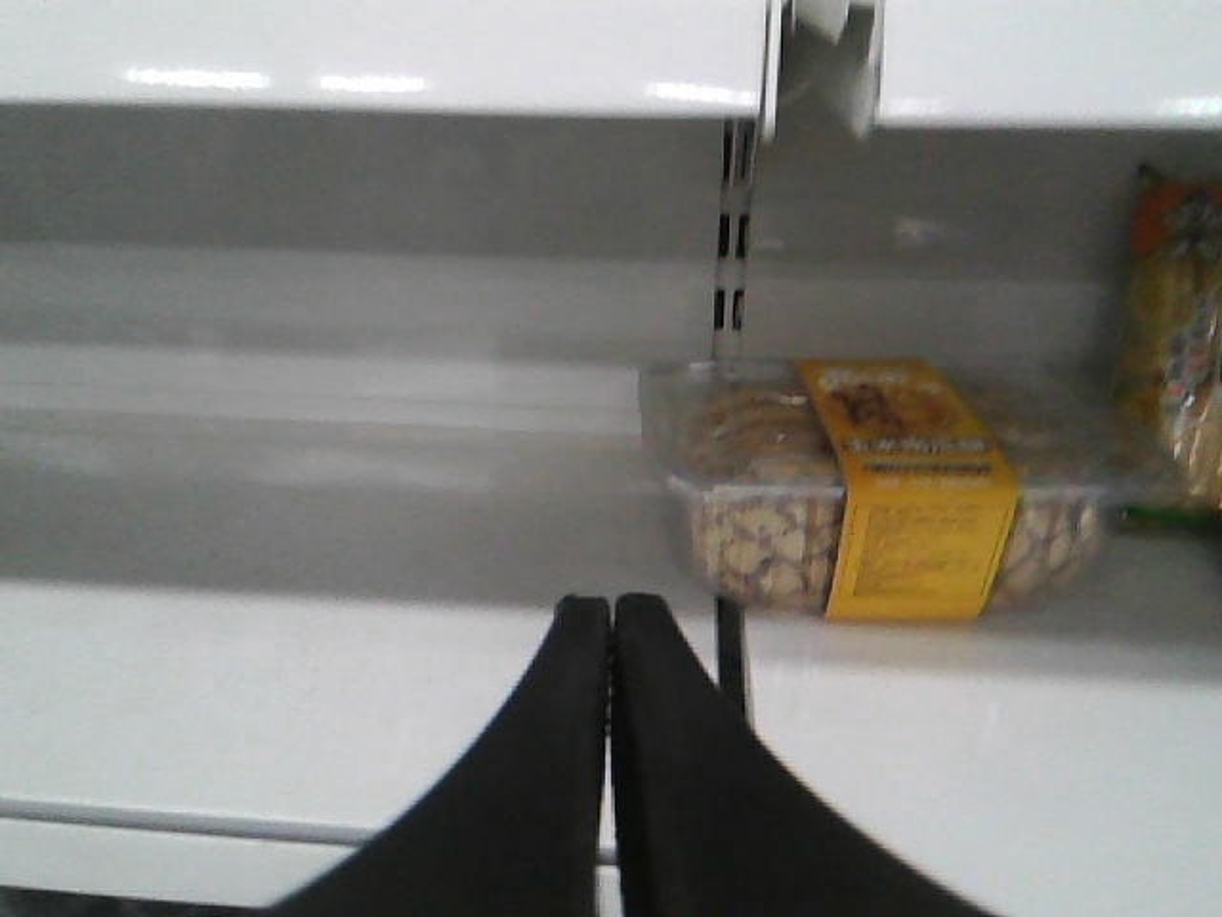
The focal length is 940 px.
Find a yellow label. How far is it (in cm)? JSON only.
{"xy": [900, 486], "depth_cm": 40.9}
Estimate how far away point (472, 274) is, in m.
0.622
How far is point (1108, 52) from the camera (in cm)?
18.5
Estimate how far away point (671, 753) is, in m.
0.081
